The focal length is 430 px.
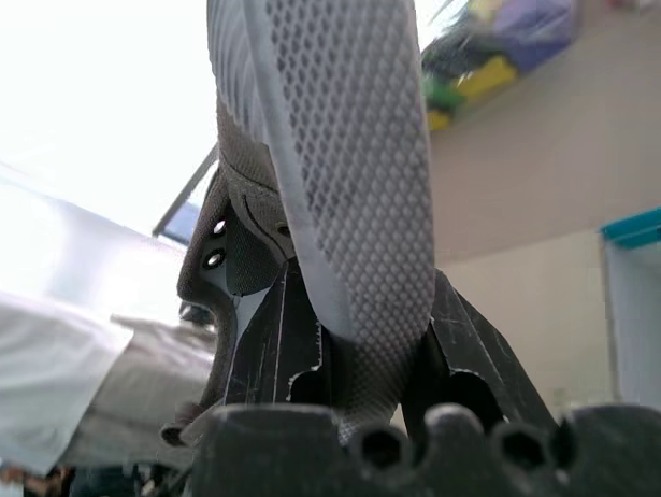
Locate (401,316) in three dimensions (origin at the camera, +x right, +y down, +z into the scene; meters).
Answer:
(0.011, 0.010, 0.063)

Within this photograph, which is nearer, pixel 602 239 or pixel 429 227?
pixel 429 227

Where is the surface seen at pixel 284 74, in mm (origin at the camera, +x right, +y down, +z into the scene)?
(-7, -25, 60)

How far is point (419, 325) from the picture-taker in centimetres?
6.5

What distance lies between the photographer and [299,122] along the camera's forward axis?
0.060 meters

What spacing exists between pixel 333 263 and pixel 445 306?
0.024m

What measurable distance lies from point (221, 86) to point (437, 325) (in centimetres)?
5.2

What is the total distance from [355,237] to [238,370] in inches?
0.98

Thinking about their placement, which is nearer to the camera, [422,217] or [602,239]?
[422,217]

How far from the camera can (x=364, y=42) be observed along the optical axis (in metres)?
0.062

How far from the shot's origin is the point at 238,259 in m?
0.137

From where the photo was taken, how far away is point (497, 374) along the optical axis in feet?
0.198

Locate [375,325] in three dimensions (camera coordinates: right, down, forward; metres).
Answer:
(0.007, 0.011, 0.063)

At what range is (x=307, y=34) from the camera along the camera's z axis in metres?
0.061

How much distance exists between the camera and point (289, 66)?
0.061 m

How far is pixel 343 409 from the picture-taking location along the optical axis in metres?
0.070

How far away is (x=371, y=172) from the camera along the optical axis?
0.194 ft

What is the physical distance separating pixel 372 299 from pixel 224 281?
0.094 meters

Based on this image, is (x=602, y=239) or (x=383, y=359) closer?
(x=383, y=359)
